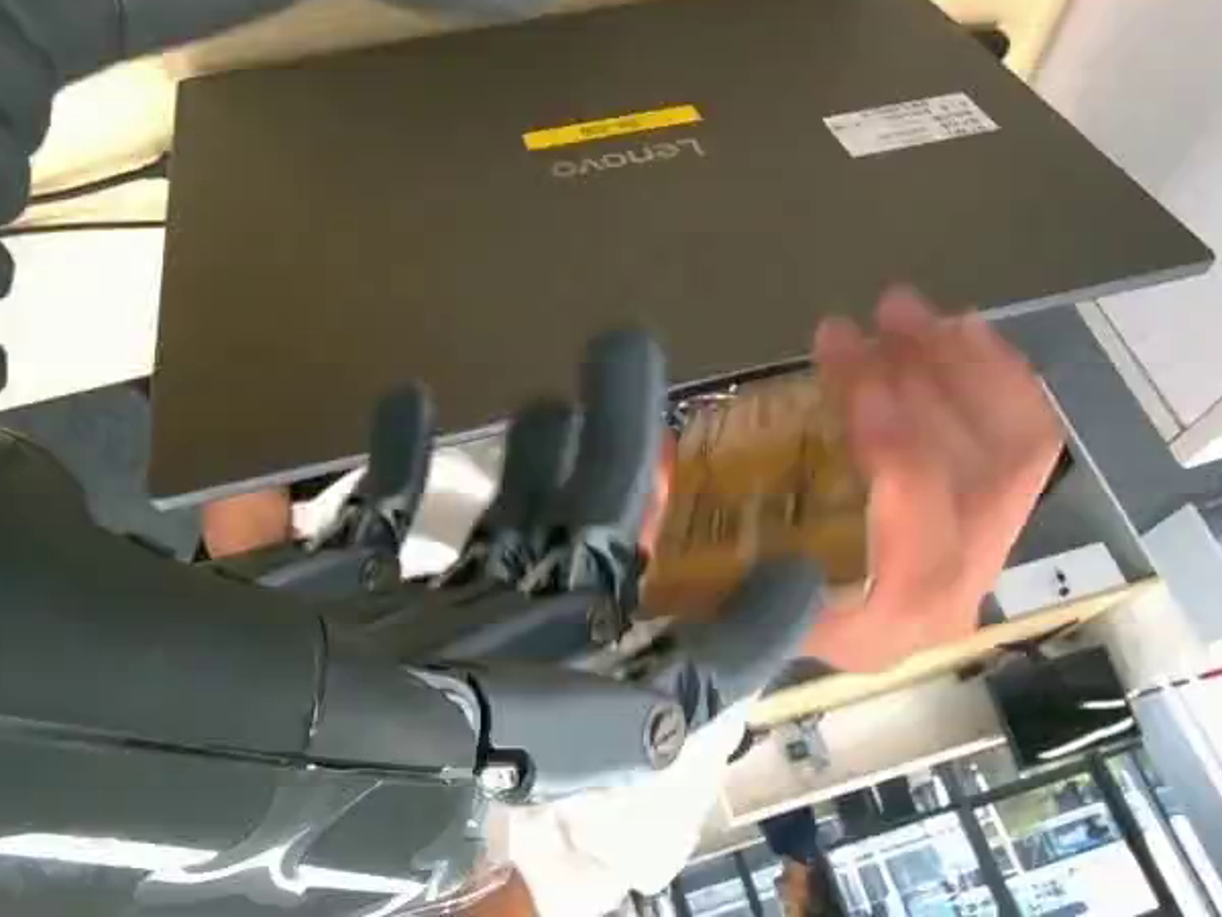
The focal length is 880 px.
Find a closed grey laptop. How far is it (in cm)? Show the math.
Position in the image: (634, 206)
Opposite edges: (160, 295), (1054, 110)
Span in the image = √((1054 − 160)² + (295 − 110)²) = 913 px
Real span ≈ 36.5 cm
Depth = focal length × real span ÷ span in the image = 880 × 36.5 ÷ 913 = 35.2 cm
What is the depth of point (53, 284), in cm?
48.5
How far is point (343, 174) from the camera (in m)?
0.360
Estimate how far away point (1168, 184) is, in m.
0.499
